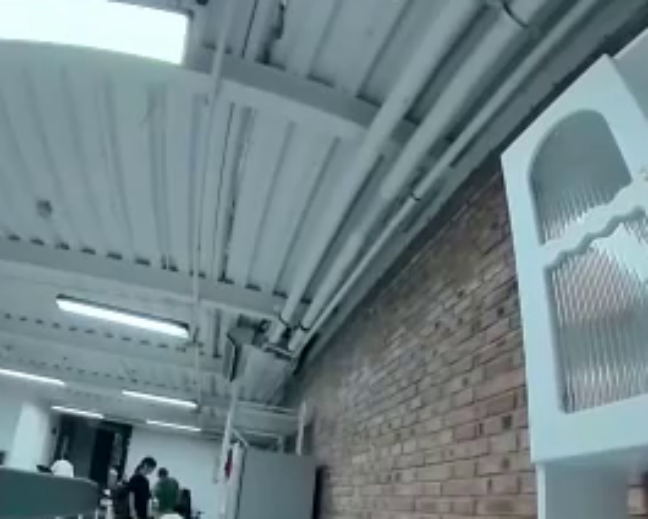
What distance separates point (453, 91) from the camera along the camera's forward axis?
4.258 ft

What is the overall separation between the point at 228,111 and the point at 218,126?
0.362 feet

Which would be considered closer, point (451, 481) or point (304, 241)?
point (451, 481)

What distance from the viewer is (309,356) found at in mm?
3438

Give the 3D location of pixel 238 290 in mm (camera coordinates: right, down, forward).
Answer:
(-732, 241, 3237)

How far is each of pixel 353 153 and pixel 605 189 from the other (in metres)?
1.67

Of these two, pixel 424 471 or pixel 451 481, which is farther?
pixel 424 471

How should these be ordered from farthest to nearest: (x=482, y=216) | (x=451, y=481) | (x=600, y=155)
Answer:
(x=482, y=216) → (x=451, y=481) → (x=600, y=155)

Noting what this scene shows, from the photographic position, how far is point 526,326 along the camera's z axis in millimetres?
514

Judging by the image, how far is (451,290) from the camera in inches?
54.44

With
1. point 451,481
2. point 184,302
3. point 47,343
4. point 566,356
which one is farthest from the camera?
point 47,343

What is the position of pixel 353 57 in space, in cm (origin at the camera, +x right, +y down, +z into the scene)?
(10.4, -88.4, 165.4)

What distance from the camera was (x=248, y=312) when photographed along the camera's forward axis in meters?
3.19

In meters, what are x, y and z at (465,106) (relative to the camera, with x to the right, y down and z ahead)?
(0.514, -0.612, 1.415)

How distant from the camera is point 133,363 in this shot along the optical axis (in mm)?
4320

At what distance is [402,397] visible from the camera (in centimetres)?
146.3

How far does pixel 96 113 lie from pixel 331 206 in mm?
1401

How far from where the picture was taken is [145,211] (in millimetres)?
2633

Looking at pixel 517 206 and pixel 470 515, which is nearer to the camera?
pixel 517 206

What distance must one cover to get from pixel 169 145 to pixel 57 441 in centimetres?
451.0

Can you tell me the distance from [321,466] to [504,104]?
225.0 centimetres

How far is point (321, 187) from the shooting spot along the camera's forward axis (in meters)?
2.30

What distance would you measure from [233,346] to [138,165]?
1997 mm
